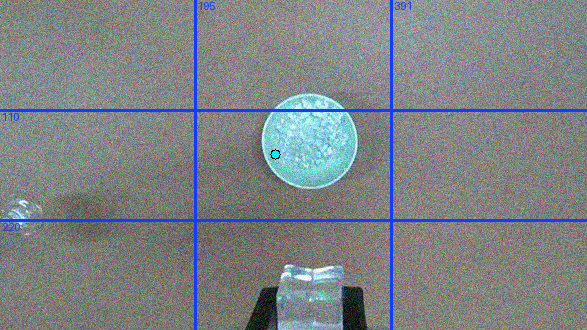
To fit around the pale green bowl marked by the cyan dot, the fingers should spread 5.4 inches.
